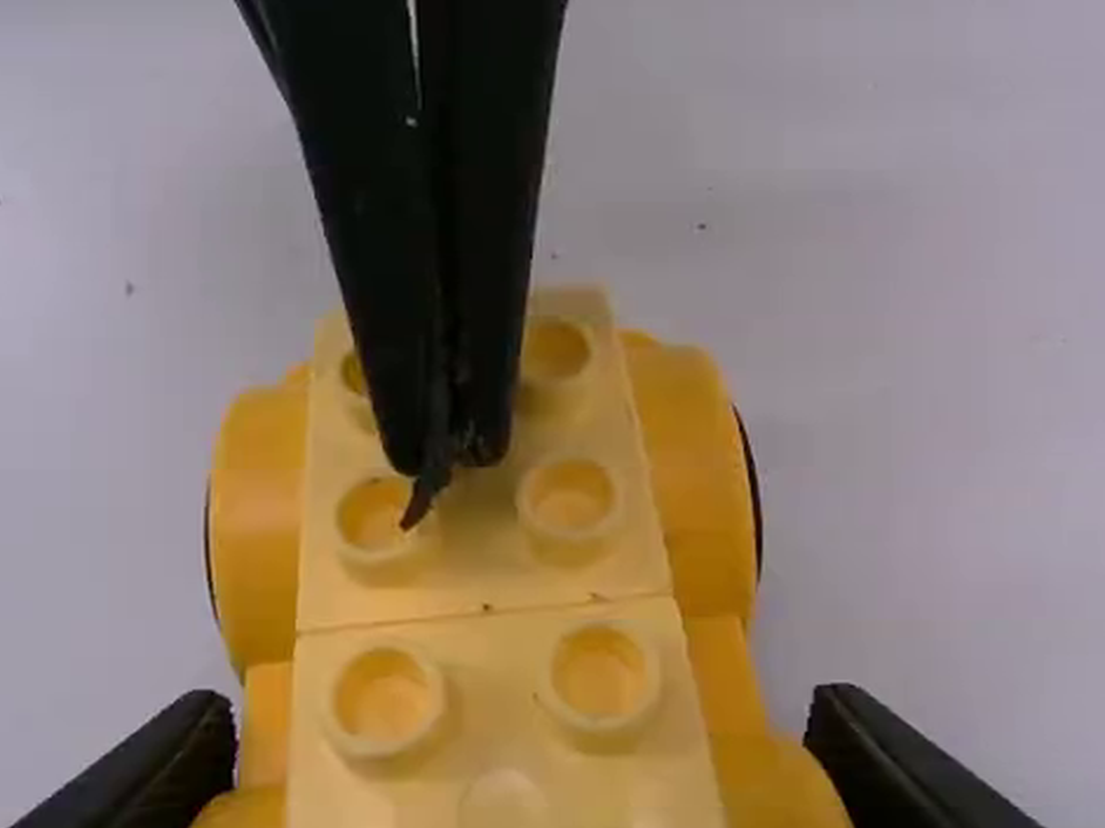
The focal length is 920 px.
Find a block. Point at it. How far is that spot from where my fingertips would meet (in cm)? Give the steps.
Where the fingertips would meet: pixel (530, 742), depth ~ 9.5 cm
Block: pixel (503, 793), depth ~ 6.7 cm
Ahead = object depth - fingertip depth = 6.7 - 9.5 = -2.8 cm
Right of the fingertips ~ -0.2 cm
Down from the fingertips ~ -0.6 cm
Distance = sqrt(ahead**2 + right**2 + down**2) = sqrt((-2.8)**2 + (-0.2)**2 + (-0.6)**2) = 2.9 cm
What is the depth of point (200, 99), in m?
0.189
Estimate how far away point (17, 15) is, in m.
0.214
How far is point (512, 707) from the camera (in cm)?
7.1
